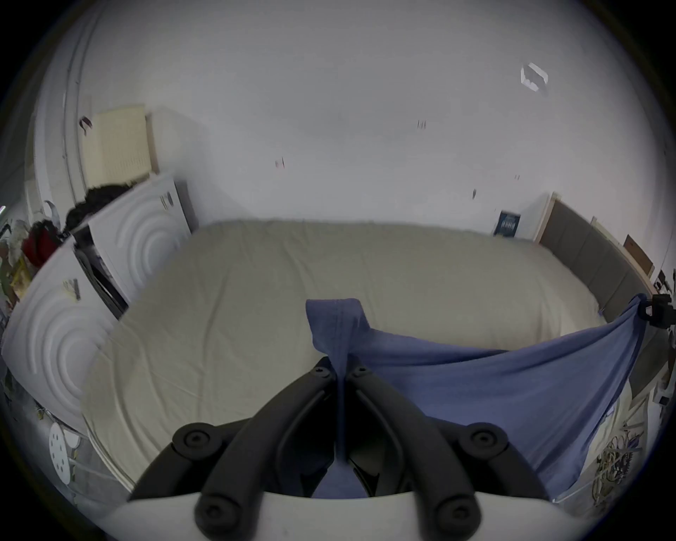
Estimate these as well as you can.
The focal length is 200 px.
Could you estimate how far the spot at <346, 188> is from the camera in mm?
~902 mm.
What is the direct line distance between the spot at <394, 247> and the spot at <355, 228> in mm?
~209 mm.
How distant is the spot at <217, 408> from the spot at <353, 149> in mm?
~1003 mm.
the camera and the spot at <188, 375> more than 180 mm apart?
Yes.
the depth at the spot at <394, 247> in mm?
~734 mm.
